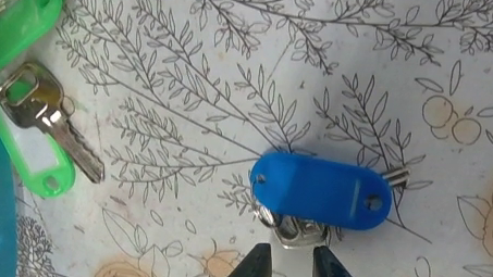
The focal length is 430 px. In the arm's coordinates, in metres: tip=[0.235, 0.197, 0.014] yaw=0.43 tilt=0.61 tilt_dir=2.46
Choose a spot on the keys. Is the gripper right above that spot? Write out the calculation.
Keys: pixel (320, 193)
Going straight down, the gripper lands at: (298, 245)
Error right in the picture ≈ 0.010 m
Error up in the picture ≈ 0.023 m
Picture right, in the arm's axes = (cos(yaw), sin(yaw)) = (cos(0.43), sin(0.43)) = (0.909, 0.417)
Picture up, in the arm's axes = (-sin(yaw), cos(yaw)) = (-0.417, 0.909)
Move = error right × picture right + error up × picture up = 0.010 × (0.909, 0.417) + 0.023 × (-0.417, 0.909) = (-0.001, 0.025) m
Goal = tip + move = (0.235, 0.197) + (-0.001, 0.025) = (0.234, 0.222) m
Distance to move = √((-0.001)² + 0.025²) = 0.025 m
Lined up (within 0.02 m)? 0.025 ≥ 0.02, so no
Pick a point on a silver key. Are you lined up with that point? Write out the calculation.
Silver key: pixel (50, 115)
Going straight down, the gripper lands at: (298, 245)
Error right in the picture ≈ -0.100 m
Error up in the picture ≈ 0.045 m
Picture right, in the arm's axes = (cos(yaw), sin(yaw)) = (cos(0.43), sin(0.43)) = (0.909, 0.417)
Picture up, in the arm's axes = (-sin(yaw), cos(yaw)) = (-0.417, 0.909)
Move = error right × picture right + error up × picture up = -0.100 × (0.909, 0.417) + 0.045 × (-0.417, 0.909) = (-0.110, -0.001) m
Goal = tip + move = (0.235, 0.197) + (-0.110, -0.001) = (0.125, 0.196) m
Distance to move = √((-0.110)² + (-0.001)²) = 0.110 m
Lined up (within 0.02 m)? 0.110 ≥ 0.02, so no
